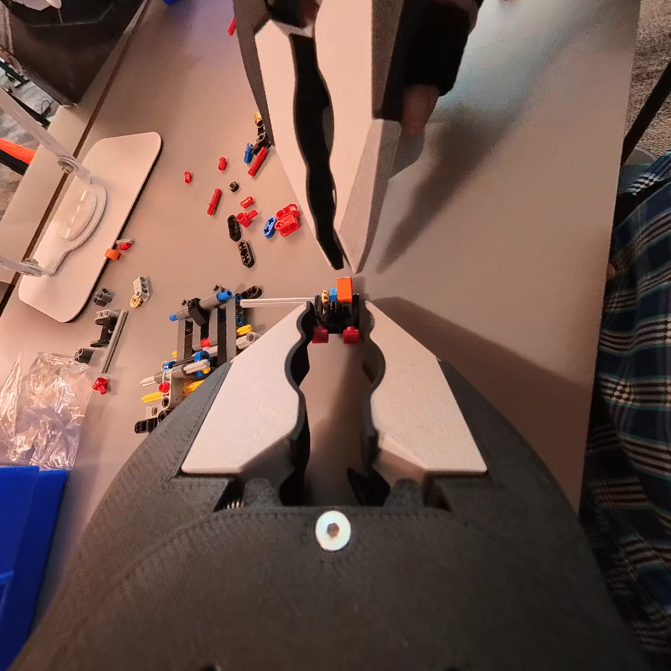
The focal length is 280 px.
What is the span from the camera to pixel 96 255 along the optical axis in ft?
0.955

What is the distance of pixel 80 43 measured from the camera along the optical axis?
1.408 feet

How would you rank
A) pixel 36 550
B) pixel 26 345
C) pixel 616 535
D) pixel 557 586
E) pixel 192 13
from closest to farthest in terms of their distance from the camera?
pixel 557 586, pixel 616 535, pixel 36 550, pixel 26 345, pixel 192 13

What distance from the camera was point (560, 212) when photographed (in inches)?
5.18

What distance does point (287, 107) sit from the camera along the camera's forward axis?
0.121 metres

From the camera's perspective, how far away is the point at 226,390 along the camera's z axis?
3.26 inches

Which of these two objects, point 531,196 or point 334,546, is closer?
point 334,546

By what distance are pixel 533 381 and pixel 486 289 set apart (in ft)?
0.152

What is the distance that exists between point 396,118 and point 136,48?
557 mm

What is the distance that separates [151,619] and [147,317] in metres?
0.242

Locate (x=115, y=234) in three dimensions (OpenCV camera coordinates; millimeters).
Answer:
(-225, -103, 287)

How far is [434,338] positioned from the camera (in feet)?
0.458

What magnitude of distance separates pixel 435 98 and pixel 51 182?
1.824ft

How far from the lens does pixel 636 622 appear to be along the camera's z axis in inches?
4.16

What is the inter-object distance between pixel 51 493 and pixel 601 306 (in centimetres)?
36.0

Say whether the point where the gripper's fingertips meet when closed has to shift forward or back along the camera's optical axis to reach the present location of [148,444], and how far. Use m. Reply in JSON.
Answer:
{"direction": "back", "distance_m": 0.084}

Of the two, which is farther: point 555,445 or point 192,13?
point 192,13

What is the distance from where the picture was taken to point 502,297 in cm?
13.2

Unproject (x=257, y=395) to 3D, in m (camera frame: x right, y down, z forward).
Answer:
(-0.023, 0.017, 0.081)

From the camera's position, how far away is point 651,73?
0.820m

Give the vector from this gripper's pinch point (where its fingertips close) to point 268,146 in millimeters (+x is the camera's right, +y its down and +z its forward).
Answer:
(-55, -139, 78)

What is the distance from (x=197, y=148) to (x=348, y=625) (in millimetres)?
351

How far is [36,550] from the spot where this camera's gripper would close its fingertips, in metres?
0.272

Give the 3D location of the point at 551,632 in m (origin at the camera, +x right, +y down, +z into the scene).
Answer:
(0.030, 0.041, 0.039)

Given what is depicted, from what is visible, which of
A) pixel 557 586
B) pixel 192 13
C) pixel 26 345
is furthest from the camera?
pixel 192 13

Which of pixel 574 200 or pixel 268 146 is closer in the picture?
pixel 574 200

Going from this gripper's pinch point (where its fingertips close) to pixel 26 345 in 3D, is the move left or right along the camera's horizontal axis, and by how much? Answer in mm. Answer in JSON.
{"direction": "left", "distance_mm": 341}
